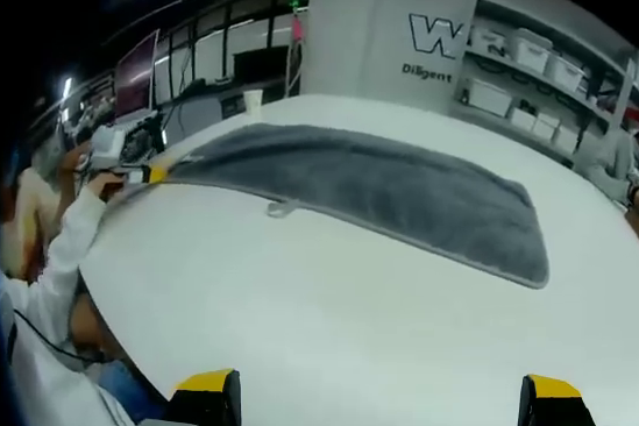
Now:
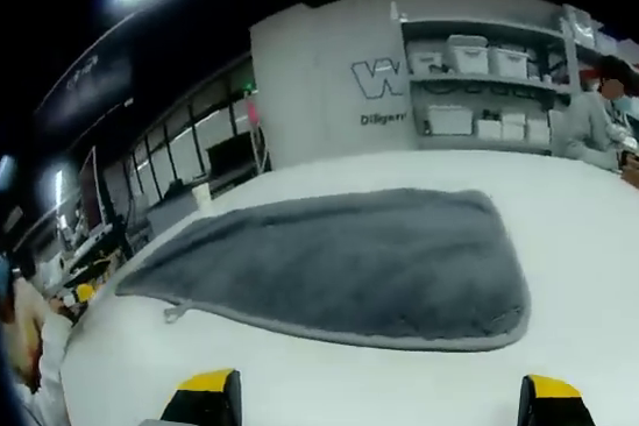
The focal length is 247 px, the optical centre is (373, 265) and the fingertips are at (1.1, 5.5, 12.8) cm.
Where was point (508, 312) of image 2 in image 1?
[538, 271]
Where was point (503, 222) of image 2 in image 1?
[537, 216]
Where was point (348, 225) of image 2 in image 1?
[430, 175]
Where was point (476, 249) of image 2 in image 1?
[521, 228]
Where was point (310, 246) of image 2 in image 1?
[401, 182]
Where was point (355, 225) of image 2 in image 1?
[436, 177]
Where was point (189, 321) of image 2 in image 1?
[298, 218]
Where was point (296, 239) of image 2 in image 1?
[389, 173]
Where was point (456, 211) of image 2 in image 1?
[507, 195]
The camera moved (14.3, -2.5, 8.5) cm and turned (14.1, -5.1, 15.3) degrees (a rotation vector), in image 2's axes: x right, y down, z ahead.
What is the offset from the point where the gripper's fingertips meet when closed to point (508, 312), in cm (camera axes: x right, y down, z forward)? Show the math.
In image 1: (538, 271)
Lens distortion: too large to triangulate
Depth by eye ≈ 16.9 cm
Right of the camera ≈ 10.5 cm
Down from the camera ≈ 3.7 cm
From the fingertips = (right, down, depth) − fingertips = (10.5, 3.7, 16.9) − (1.1, 5.5, 12.8) = (9.4, -1.8, 4.1) cm
Would the fingertips close on that exact spot? no
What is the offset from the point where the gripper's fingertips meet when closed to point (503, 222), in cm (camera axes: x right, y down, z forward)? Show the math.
In image 1: (537, 216)
Lens distortion: too large to triangulate
Depth by eye ≈ 28.8 cm
Right of the camera ≈ 17.0 cm
Down from the camera ≈ -5.5 cm
From the fingertips = (right, down, depth) − fingertips = (17.0, -5.5, 28.8) − (1.1, 5.5, 12.8) = (15.9, -11.0, 16.0) cm
Would the fingertips close on that exact spot? no
